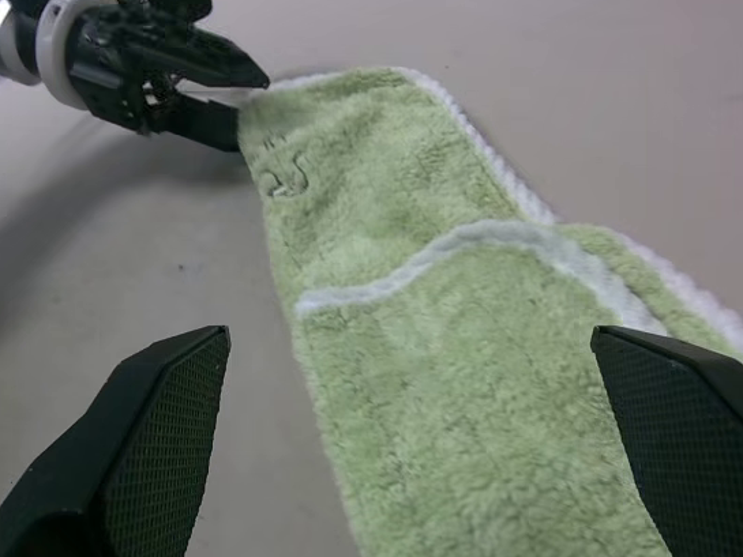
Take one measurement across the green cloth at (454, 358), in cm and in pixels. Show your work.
Actual size ≈ 13.5 cm
Endpoints: (312, 398), (680, 295)
Apparent size = √((680 − 312)² + (398 − 295)²) = 382 px
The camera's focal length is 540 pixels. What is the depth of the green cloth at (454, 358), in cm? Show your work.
Distance = focal length × actual size / apparent size = 540 × 13.5 / 382 = 19.1 cm
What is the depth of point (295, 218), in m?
0.272
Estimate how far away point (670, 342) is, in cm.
8.7
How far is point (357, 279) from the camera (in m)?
0.232
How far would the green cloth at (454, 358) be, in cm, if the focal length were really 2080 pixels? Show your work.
Distance = focal length × actual size / apparent size = 2080 × 13.5 / 382 = 73.5 cm
